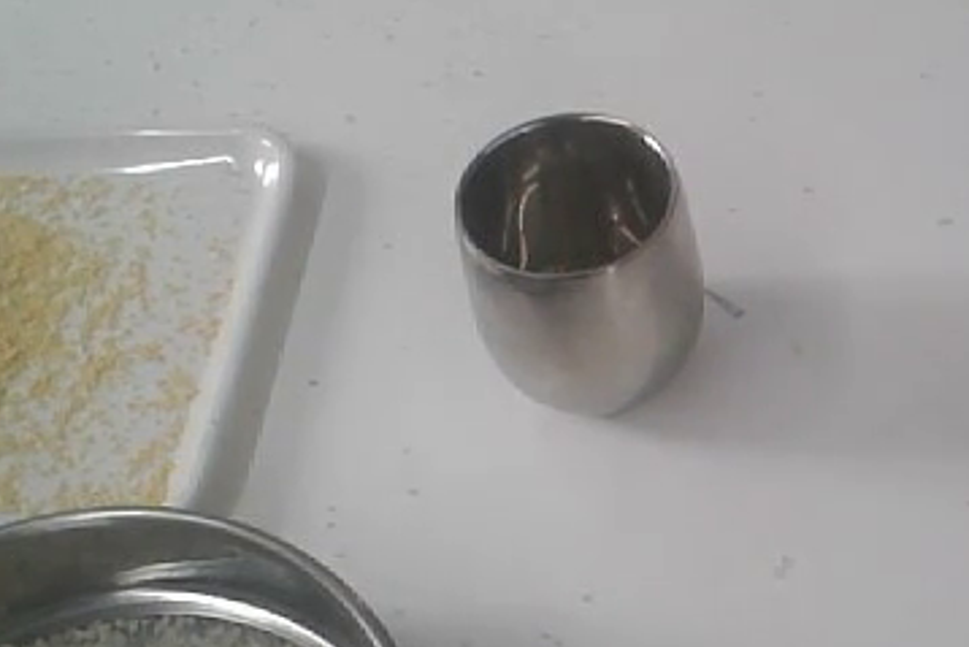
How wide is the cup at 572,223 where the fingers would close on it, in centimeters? 7.1 cm
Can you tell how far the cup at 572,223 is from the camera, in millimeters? 440 mm
